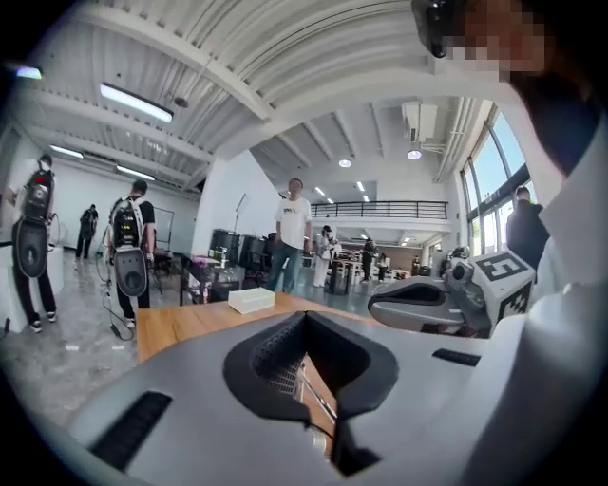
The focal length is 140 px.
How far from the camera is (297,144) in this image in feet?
23.355

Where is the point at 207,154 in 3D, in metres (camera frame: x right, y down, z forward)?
(-2.165, -1.953, 2.534)

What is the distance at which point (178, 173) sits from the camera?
3.191m

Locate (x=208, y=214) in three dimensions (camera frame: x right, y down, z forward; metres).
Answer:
(-1.829, -0.509, 2.399)

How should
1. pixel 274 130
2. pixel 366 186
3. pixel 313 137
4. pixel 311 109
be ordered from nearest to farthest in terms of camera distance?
pixel 311 109
pixel 274 130
pixel 313 137
pixel 366 186

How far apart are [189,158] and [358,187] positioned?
8.037 meters

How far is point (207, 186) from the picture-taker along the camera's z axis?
2331mm

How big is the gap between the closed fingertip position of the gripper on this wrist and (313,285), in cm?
413.8

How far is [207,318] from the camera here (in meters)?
0.552

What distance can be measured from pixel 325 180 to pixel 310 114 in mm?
7232

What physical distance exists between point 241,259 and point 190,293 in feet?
6.314

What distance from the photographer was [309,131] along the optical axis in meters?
5.930

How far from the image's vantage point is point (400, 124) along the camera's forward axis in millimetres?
4165

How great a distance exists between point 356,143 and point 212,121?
271.91 inches

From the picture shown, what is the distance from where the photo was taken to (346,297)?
3142 millimetres

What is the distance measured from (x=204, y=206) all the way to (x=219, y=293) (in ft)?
5.298

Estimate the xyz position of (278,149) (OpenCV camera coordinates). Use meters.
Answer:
(-1.510, -5.361, 7.397)

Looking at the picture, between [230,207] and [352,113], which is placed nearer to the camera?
[230,207]

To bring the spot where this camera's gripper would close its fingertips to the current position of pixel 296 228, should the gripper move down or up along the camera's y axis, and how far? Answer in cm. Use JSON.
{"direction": "up", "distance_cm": 23.6}

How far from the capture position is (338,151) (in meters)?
7.234

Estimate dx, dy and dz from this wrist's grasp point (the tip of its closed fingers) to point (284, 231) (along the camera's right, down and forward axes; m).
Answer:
(-0.288, -0.199, 1.837)

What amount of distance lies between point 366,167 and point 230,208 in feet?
23.408

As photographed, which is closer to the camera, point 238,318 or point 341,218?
point 238,318

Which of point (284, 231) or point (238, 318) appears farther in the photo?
point (284, 231)

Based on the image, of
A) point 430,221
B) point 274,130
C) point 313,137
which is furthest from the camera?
point 313,137

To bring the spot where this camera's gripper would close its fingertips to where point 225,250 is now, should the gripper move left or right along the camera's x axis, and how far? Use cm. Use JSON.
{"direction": "left", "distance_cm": 112.0}

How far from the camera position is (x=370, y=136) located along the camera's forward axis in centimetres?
554.7
